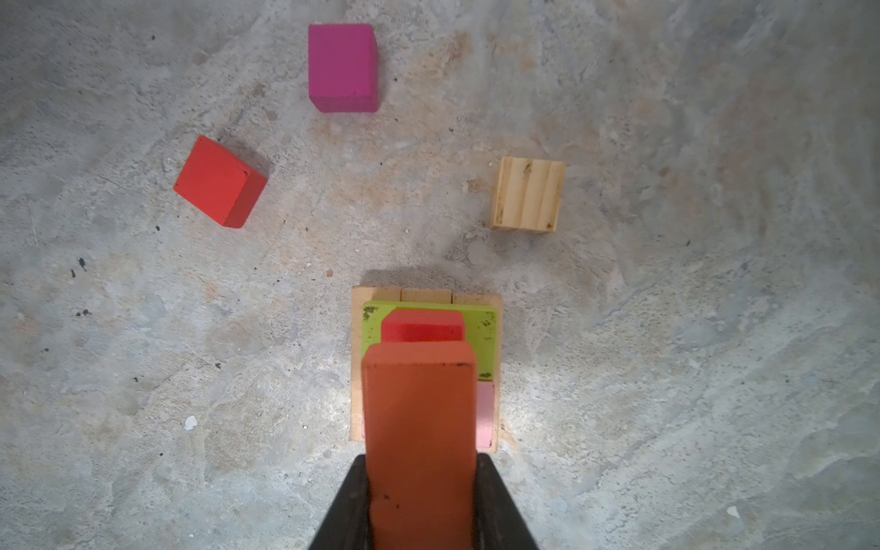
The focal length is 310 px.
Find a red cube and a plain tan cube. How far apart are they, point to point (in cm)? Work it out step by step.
Red cube: at (214, 181), depth ~ 15.1 cm
Plain tan cube: at (528, 193), depth ~ 14.4 cm
Gap in the image plane ~ 15.2 cm
Depth gap = 15.1 - 14.4 = 0.7 cm
Straight-line distance = sqrt(gap in the image plane**2 + depth gap**2) = sqrt(15.2**2 + 0.7**2) = 15.2 cm
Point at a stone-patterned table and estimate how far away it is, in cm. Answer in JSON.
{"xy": [690, 381], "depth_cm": 16.1}
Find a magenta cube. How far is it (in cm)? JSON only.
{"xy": [340, 62], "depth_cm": 14.2}
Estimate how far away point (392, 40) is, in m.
0.155
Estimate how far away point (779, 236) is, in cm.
15.3
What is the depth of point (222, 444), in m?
0.180
